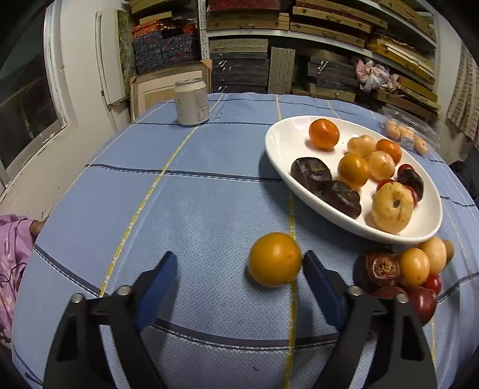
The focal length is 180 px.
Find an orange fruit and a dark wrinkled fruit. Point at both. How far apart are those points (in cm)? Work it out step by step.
Orange fruit: at (275, 255), depth ≈ 10.6 cm
Dark wrinkled fruit: at (336, 193), depth ≈ 13.9 cm
Offset across the image ≈ 7.2 cm
Depth offset = 13.9 − 10.6 = 3.3 cm
Distance = √(offset across the image² + depth offset²) = √(7.2² + 3.3²) = 7.9 cm
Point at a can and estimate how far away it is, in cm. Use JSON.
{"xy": [190, 92], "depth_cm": 27.5}
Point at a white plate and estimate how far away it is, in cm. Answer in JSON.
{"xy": [286, 141], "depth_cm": 23.4}
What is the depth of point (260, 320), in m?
0.108
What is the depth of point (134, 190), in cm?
19.9
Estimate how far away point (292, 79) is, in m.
1.131
